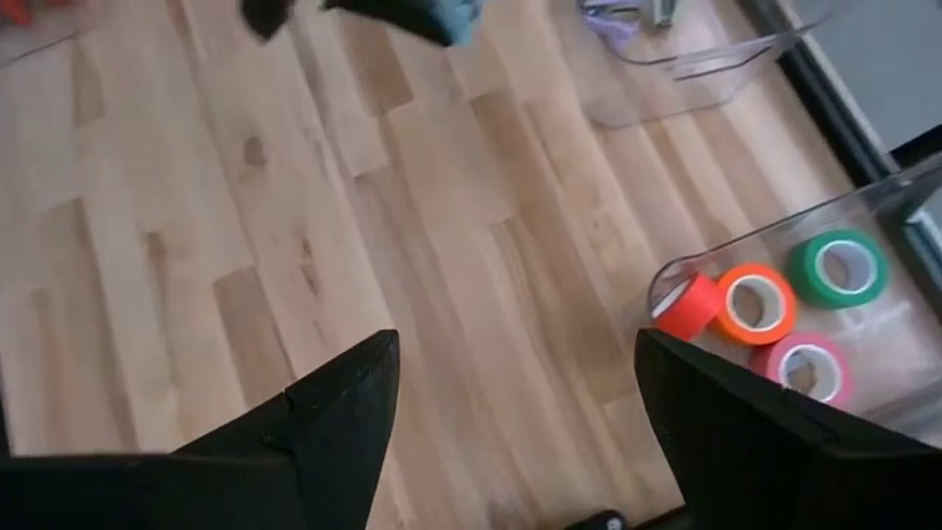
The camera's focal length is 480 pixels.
(1) Measure the sideways offset of the orange tape roll at (751, 277) from the jaws. [cm]
Solution: right: 19.8
(2) Measure the sideways offset of the green roll at (845, 245) from the jaws. [cm]
Solution: right: 27.5
(3) How much does the wrist need to advance for the fingertips to be even with the orange tape roll at (751, 277)? [cm]
Solution: 24.2
(4) What's the approach distance from the fingertips to the green roll at (845, 245)? [cm]
Solution: 25.5
